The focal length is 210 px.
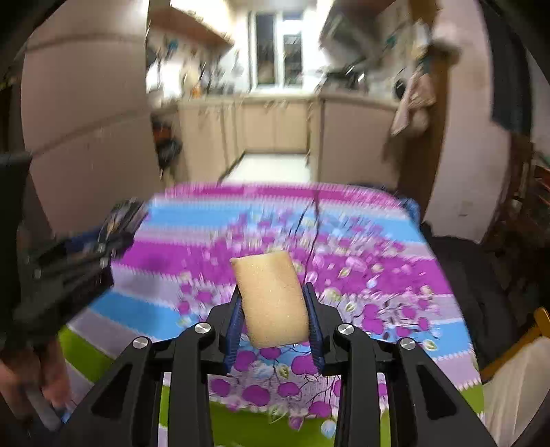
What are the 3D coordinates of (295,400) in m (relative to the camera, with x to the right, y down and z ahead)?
(0.019, 0.147, 0.144)

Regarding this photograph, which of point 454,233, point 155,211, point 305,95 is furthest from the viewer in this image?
point 305,95

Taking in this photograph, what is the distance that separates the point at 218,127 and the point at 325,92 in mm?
1059

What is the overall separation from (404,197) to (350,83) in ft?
2.800

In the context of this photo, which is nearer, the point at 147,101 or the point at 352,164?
the point at 147,101

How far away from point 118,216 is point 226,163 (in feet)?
6.383

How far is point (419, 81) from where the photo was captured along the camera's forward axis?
0.622 m

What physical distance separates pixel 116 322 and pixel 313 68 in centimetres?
324.4

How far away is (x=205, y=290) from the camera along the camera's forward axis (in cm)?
25.0

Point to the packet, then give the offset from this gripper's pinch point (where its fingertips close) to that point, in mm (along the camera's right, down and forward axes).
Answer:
(121, 219), offset (-147, -50, 33)

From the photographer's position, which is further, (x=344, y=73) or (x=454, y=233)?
(x=344, y=73)

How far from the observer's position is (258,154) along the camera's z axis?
104.04 inches

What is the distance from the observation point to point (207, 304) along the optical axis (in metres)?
0.232

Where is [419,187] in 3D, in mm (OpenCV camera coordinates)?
(779, -253, 920)

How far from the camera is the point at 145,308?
0.220 metres

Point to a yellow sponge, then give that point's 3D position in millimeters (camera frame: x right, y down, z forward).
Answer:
(272, 298), at (-1, 32, 101)

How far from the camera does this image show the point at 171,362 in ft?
0.204

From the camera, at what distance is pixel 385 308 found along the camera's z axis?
21.9 cm

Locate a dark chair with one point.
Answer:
(509, 248)

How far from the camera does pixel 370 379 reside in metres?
0.049
